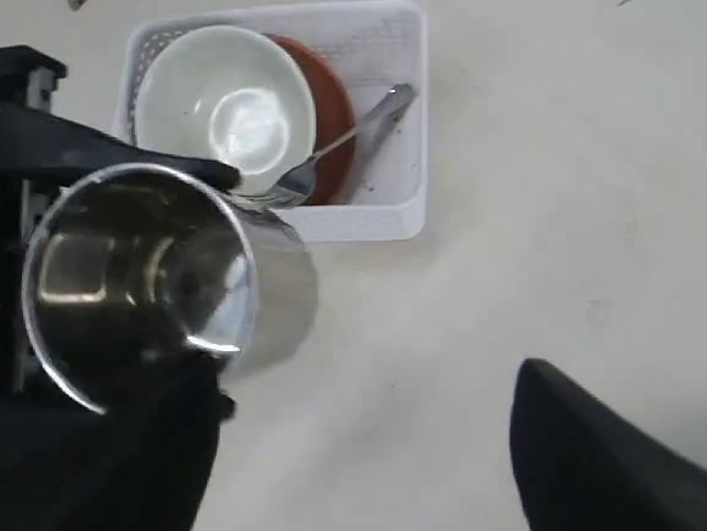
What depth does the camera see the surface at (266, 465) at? 41.5 cm
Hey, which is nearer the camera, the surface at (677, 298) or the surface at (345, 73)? The surface at (677, 298)
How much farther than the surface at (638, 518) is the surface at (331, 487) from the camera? 33.4 cm
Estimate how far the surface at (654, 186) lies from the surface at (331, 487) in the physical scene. 29.9 cm
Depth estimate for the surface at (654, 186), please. 41.3 cm
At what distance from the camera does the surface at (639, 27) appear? 44.6 cm
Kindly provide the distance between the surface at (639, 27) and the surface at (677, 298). 20.6 cm
